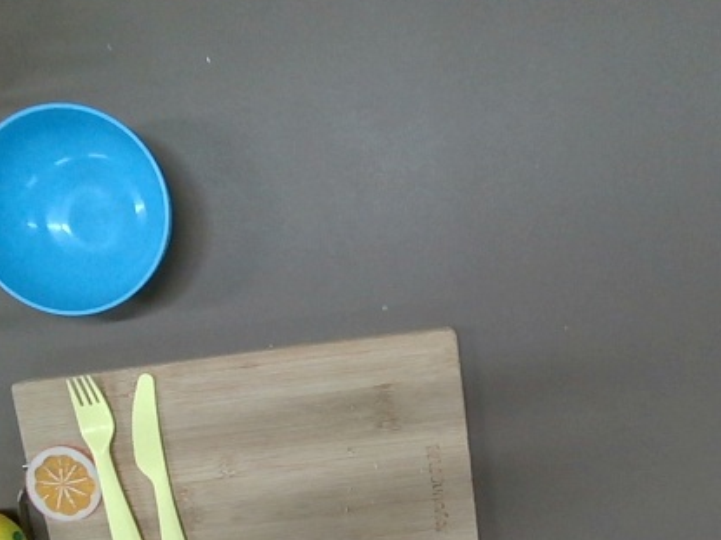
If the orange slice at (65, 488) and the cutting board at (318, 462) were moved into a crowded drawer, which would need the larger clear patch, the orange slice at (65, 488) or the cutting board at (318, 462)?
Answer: The cutting board.
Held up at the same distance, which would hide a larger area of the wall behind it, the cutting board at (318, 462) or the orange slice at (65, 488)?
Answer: The cutting board.
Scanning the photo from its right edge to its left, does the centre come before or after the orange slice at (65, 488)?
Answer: Before.
